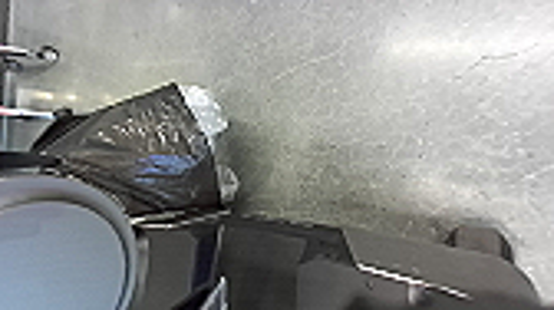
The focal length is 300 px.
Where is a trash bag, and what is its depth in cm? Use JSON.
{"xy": [130, 146], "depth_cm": 55.3}
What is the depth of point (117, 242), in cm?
25.3
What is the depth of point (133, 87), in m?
1.051
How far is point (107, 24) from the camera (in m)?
1.165
